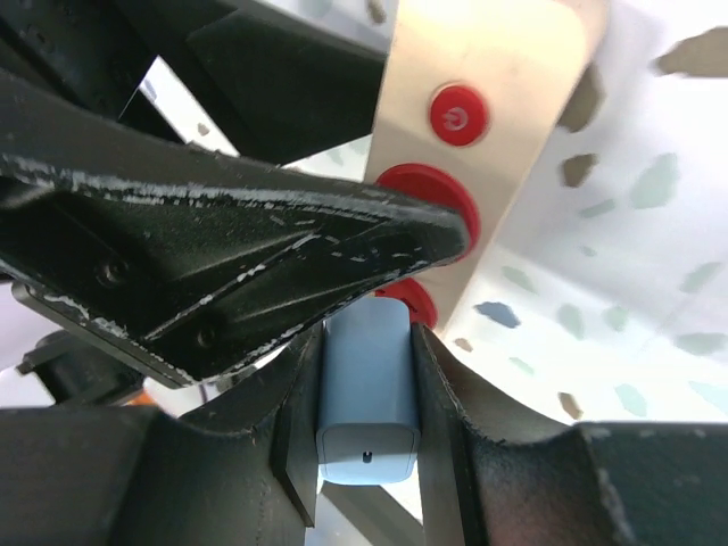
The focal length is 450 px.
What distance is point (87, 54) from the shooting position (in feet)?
0.385

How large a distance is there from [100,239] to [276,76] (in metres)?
0.078

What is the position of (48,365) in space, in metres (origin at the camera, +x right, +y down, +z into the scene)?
(-0.286, 0.076, 0.390)

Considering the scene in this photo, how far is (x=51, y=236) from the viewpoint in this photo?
0.290 ft

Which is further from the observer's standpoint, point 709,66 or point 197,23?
point 197,23

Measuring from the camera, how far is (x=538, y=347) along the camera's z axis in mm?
180

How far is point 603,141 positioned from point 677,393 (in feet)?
0.289

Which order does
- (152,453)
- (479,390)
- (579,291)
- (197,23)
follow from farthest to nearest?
(579,291) → (197,23) → (479,390) → (152,453)

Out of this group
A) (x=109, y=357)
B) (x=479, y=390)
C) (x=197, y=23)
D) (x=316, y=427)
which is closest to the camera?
(x=479, y=390)

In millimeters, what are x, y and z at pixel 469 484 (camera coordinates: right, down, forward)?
(14, 29, 64)

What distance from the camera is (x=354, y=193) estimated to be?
0.096 m

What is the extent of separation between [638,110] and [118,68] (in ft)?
0.473

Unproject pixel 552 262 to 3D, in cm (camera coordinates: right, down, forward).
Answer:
(6.3, -0.6, 15.6)

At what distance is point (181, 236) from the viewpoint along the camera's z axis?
99 millimetres

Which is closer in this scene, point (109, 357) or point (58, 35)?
point (58, 35)

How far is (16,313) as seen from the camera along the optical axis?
65.5 centimetres

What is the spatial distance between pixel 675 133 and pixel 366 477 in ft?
0.399

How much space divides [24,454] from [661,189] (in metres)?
0.143

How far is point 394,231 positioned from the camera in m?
0.103

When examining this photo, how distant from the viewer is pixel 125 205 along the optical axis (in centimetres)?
9.2

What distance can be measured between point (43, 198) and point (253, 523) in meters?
0.072

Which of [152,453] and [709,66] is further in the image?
[709,66]

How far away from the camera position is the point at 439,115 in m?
0.117
